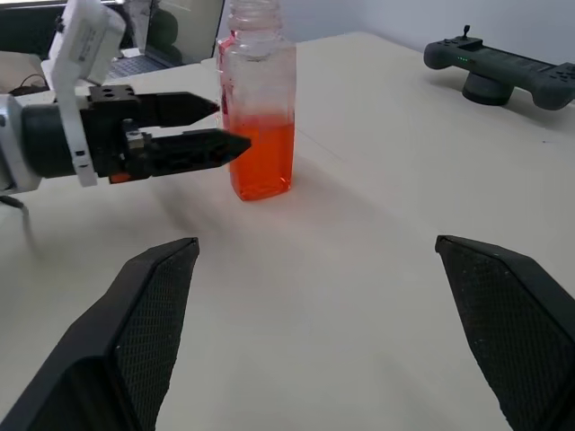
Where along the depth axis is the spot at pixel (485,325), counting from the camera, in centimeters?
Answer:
8.0 centimeters
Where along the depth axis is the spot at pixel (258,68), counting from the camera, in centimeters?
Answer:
25.1 centimeters
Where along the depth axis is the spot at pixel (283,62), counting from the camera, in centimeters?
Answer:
25.6 centimeters
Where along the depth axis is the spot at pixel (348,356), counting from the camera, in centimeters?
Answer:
21.0 centimeters
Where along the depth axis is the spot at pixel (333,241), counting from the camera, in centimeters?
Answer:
28.3 centimeters
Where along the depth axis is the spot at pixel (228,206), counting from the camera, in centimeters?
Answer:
31.5 centimeters
